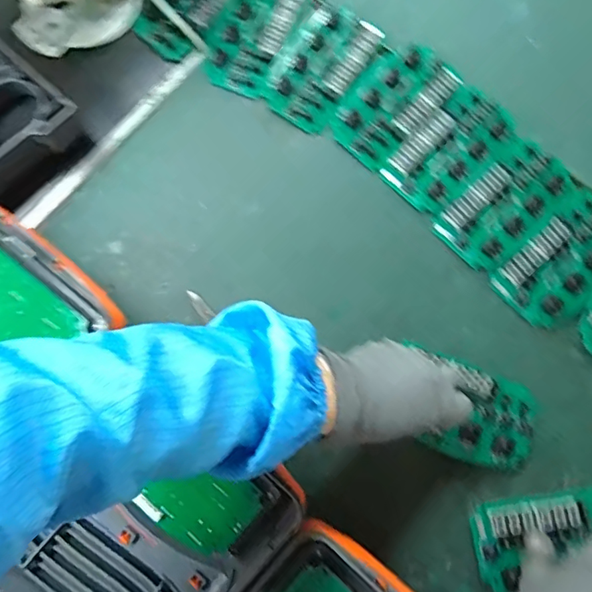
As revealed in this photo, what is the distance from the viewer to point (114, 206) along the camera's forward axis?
1.767 ft

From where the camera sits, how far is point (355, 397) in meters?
0.36

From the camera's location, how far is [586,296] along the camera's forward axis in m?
0.50

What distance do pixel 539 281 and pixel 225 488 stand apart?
1.172 feet

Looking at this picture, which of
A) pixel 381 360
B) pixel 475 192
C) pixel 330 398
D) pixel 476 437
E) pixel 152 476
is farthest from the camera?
pixel 475 192

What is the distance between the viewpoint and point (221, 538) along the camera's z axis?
42.6cm

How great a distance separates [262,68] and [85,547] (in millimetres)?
509

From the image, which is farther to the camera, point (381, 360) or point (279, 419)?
point (381, 360)

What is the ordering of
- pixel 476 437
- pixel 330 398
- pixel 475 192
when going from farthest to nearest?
1. pixel 475 192
2. pixel 476 437
3. pixel 330 398

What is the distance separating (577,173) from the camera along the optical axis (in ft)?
1.74

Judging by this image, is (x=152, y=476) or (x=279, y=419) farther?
(x=279, y=419)

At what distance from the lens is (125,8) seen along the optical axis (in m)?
0.58

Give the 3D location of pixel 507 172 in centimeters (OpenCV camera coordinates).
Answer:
(21.7, -12.6, 52.2)

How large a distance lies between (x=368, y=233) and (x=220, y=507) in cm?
29.7

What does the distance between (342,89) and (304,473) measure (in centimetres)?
39.5

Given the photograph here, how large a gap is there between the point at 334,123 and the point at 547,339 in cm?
30.8

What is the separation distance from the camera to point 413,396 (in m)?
0.37

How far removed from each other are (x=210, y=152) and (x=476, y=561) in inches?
18.82

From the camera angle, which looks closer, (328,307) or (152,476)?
(152,476)

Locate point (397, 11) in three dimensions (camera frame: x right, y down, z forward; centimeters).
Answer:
(11.7, -32.8, 58.8)

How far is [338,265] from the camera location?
52.8 centimetres

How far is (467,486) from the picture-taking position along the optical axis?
1.537ft

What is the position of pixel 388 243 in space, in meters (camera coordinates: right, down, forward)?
(0.095, -0.054, 0.524)
